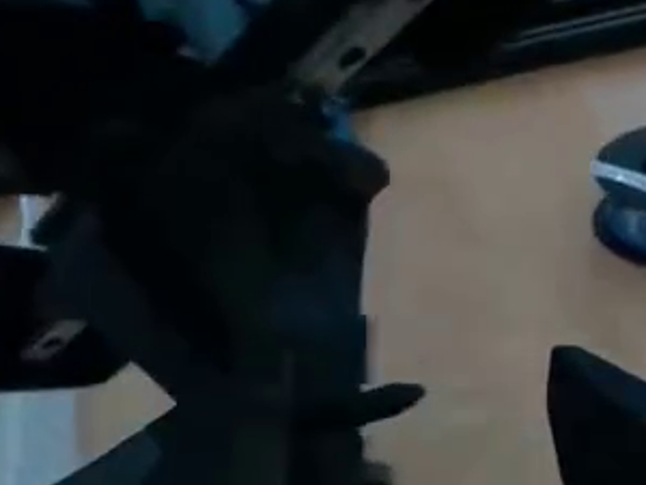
Measured from the camera, the farther of pixel (339, 376) and pixel (41, 184) is pixel (41, 184).
The real-world distance between pixel (231, 440) and pixel (214, 89) is approximately 10.0 cm.
Pixel (214, 89) appears at a camera distance of 15.6 cm.
